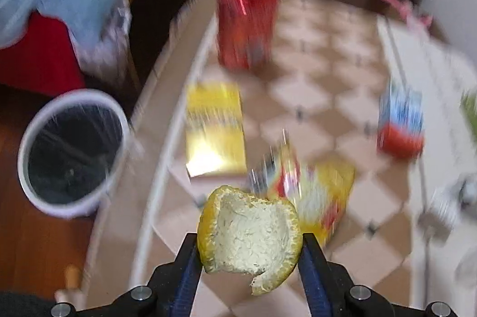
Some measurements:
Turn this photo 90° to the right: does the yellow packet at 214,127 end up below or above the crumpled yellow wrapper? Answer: above
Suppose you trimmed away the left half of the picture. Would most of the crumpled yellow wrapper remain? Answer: yes
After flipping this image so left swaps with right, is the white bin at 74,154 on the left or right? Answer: right
